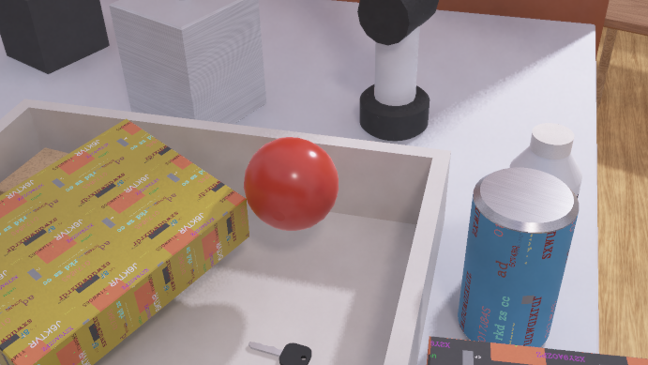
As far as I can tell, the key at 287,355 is 0.503 m from the camera.
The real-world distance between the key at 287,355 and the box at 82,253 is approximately 0.159 m.
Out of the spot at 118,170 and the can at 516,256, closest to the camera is the can at 516,256.
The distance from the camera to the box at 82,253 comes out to 0.483 m.
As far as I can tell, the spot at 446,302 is 0.548 m from the camera.
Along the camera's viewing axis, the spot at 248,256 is 0.590 m out.
